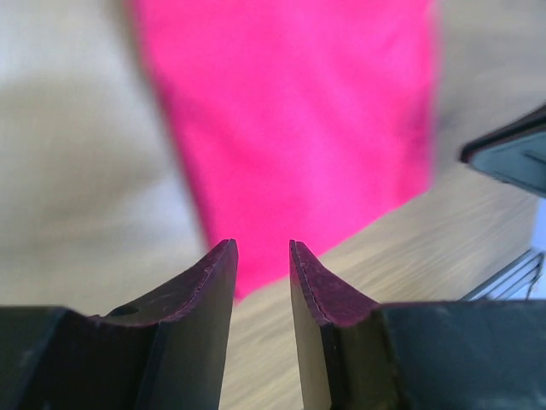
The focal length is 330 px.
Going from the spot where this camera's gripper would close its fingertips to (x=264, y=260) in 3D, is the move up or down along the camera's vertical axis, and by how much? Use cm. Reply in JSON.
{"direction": "down", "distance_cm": 2.1}

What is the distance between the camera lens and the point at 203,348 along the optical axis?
0.085m

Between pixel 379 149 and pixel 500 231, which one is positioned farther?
pixel 500 231

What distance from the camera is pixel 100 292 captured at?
18.8 centimetres

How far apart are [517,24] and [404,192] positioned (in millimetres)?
267

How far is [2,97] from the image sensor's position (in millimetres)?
144

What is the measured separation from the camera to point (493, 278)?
56.8 centimetres

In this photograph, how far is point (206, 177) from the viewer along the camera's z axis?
0.201 metres

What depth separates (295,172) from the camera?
0.239 m

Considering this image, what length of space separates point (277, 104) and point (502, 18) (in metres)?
0.337

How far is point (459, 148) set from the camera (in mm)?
388

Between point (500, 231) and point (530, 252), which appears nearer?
point (500, 231)

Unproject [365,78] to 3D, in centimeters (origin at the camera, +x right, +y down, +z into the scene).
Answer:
(7.0, -10.2, 25.8)

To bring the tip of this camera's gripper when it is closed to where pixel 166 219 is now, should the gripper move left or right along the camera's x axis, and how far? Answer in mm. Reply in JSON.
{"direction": "left", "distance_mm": 60}

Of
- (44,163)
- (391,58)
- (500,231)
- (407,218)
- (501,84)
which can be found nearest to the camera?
(44,163)

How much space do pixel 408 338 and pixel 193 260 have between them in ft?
0.655

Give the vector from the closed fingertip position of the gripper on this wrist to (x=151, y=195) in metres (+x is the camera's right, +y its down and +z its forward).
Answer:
(-0.066, -0.025, 0.043)

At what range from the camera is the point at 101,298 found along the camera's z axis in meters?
0.189

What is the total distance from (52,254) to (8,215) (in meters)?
0.027

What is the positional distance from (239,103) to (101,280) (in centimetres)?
12.9

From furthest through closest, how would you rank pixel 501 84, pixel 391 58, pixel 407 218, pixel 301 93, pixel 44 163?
pixel 501 84 > pixel 407 218 > pixel 391 58 > pixel 301 93 > pixel 44 163

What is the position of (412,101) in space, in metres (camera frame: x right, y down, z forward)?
(0.125, -0.099, 0.302)

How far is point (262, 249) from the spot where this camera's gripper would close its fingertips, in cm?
9.4

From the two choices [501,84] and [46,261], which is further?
[501,84]

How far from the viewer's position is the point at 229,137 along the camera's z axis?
20.1 cm

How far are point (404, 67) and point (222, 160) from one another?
0.623 feet

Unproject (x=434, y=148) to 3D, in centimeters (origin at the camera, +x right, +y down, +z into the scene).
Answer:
(17.1, -6.6, 35.7)
